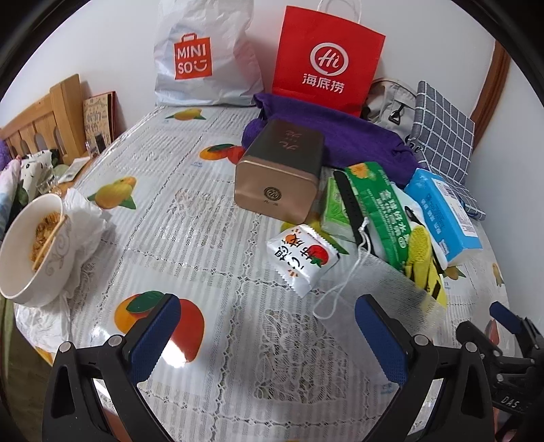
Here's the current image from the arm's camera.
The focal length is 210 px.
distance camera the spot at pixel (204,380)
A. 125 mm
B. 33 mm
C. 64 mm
A
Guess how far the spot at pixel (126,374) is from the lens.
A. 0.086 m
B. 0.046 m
B
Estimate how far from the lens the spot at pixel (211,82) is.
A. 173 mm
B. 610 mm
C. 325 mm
C
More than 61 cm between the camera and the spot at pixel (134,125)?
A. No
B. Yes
A
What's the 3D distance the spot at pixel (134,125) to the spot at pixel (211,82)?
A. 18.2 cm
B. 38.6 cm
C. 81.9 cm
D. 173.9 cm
A
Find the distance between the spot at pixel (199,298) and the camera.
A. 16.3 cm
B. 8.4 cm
A
